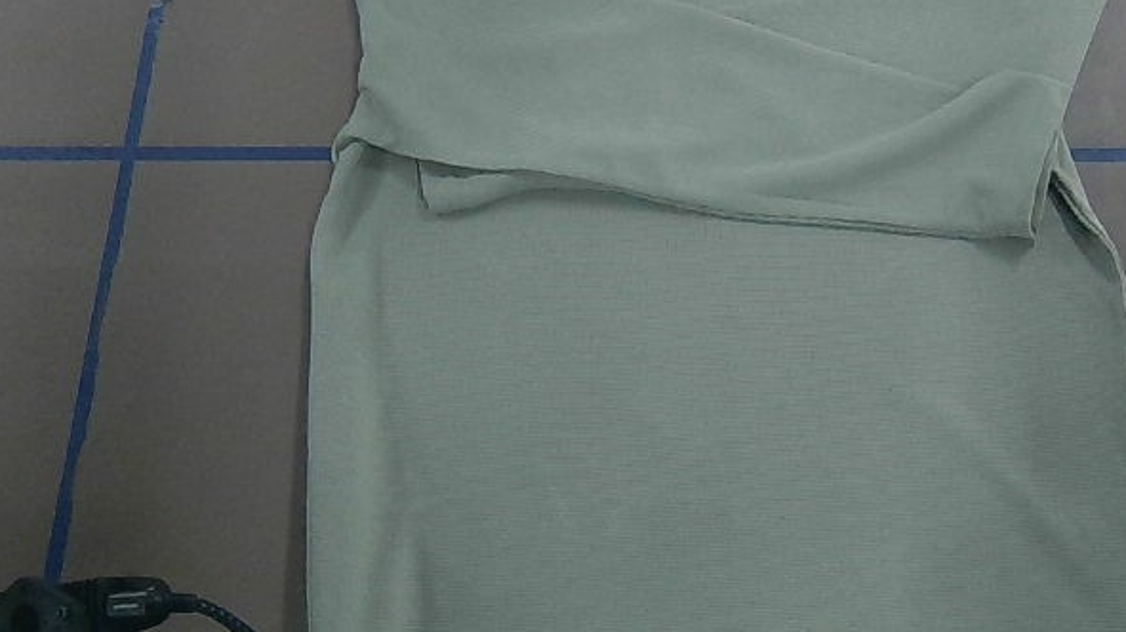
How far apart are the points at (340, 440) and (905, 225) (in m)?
0.380
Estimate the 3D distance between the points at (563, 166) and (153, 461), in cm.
31.3
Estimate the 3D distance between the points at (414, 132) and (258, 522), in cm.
26.8
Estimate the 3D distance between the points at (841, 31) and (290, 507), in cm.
48.0
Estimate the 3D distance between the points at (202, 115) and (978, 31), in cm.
53.4
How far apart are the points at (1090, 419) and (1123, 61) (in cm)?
26.6
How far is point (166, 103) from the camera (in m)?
0.903
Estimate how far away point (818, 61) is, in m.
0.924
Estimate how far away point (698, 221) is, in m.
0.879
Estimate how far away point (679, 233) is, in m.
0.876
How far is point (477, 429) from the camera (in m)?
0.827
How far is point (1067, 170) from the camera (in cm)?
87.9
